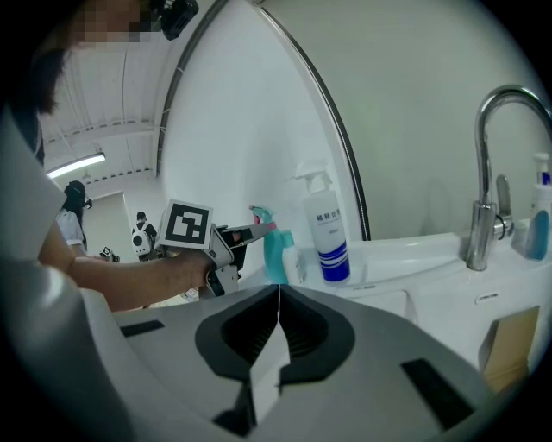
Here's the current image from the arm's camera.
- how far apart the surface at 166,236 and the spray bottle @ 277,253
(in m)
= 0.222
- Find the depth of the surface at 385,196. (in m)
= 0.353
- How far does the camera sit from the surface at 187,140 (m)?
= 0.783
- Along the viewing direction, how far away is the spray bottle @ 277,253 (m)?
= 0.297
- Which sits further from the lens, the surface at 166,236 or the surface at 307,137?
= surface at 307,137
